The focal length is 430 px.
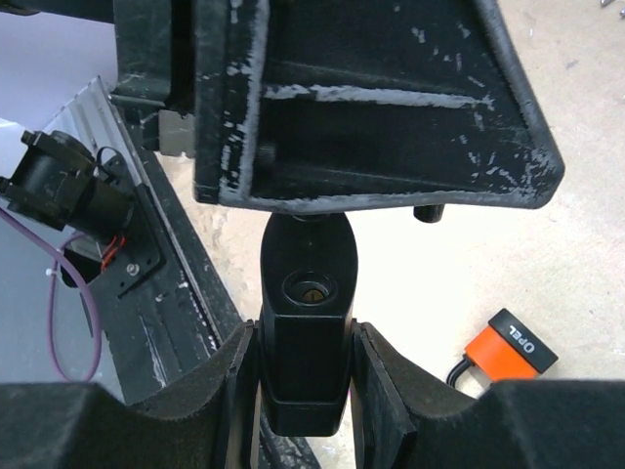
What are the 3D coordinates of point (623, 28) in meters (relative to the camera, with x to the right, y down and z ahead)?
(0.262, -0.173, 0.354)

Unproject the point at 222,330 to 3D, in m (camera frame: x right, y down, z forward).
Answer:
(-0.087, 0.092, 0.405)

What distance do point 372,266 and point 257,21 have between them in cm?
31.2

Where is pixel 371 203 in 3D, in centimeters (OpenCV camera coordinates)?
(1.3, -0.7, 9.3)

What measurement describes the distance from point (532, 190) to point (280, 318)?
0.068 m

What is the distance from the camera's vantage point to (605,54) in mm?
352

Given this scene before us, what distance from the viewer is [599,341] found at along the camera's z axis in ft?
0.917

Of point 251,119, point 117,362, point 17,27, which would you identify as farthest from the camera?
point 17,27

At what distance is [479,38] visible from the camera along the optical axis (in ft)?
0.277

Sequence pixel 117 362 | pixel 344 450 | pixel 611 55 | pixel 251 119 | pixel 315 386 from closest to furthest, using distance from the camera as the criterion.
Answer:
pixel 251 119
pixel 315 386
pixel 344 450
pixel 611 55
pixel 117 362

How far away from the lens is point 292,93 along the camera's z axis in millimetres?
77

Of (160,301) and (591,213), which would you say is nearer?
(591,213)

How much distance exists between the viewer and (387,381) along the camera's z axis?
0.082m

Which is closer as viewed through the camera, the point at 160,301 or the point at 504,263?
the point at 504,263

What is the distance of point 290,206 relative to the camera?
0.285 ft

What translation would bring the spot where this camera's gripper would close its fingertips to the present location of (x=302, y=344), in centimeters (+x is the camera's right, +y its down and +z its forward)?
(-0.1, 0.0, -4.0)

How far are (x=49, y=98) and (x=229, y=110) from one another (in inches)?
29.24

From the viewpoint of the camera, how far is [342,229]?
11.8 centimetres

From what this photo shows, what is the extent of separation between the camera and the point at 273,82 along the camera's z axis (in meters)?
0.076

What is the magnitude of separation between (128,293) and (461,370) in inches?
13.89

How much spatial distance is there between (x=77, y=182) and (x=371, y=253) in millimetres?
299

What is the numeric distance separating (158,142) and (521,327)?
0.271 m

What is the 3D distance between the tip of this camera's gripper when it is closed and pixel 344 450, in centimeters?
22.2

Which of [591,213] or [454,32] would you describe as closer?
[454,32]

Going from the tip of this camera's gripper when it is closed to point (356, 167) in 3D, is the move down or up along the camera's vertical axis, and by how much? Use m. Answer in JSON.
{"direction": "up", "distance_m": 0.043}

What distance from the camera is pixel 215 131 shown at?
7.5cm

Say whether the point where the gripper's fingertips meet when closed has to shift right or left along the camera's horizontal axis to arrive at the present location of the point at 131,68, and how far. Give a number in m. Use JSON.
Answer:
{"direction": "left", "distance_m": 0.033}
